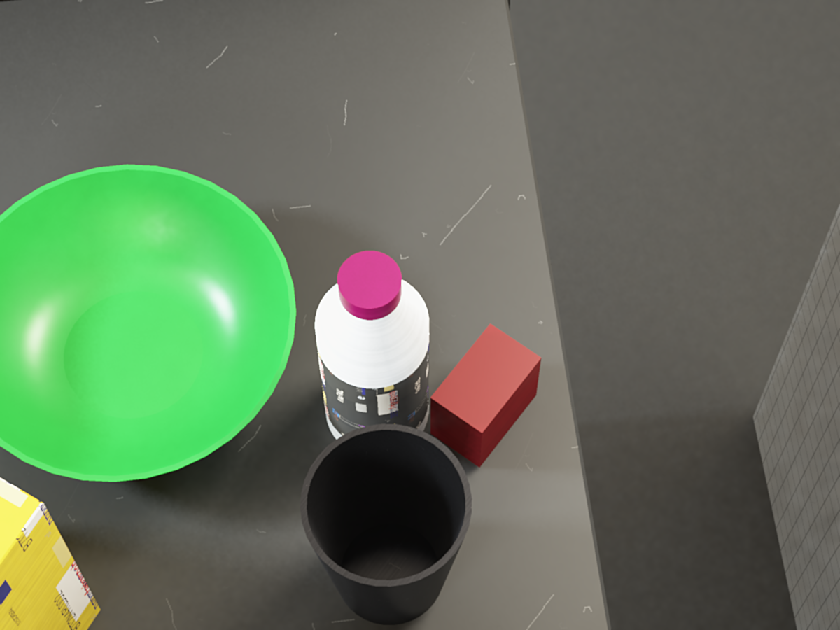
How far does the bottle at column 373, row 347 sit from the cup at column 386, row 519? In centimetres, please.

12.5

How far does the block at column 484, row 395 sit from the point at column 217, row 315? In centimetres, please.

16.5

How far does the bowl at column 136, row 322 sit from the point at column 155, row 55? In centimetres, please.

17.5

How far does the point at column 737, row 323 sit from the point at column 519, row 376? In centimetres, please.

104.9

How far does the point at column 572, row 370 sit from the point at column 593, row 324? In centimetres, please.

5.7

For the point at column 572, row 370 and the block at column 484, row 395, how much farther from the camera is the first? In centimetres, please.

99.2

